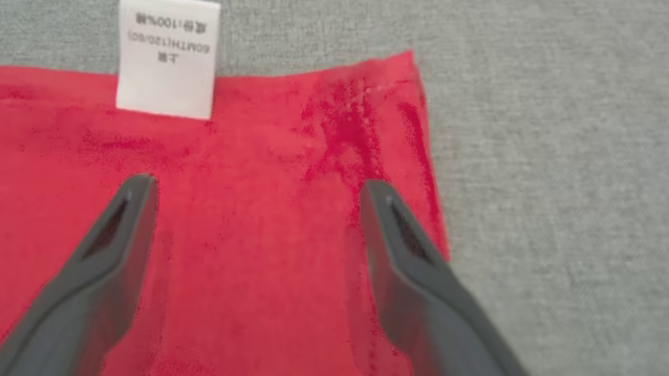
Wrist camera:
Pick the farther one: the grey cushion located at (644, 108) or the white label located at (169, 56).
Answer: the grey cushion
Pick the farther one: the spot at (11, 358) or the spot at (559, 347).
Answer: the spot at (559, 347)
Pick the farther one: the spot at (612, 245) or the spot at (586, 46).
Answer: the spot at (586, 46)
Pick the farther one: the spot at (49, 237) or the spot at (521, 134).
Answer: the spot at (521, 134)
how far between the grey cushion located at (644, 108) and the white label located at (169, 56)
Answer: 5.1 inches
The spot at (422, 177) — depth?
Answer: 5.1 inches
dist the spot at (521, 134) to the spot at (422, 177)?
Answer: 1.4 inches
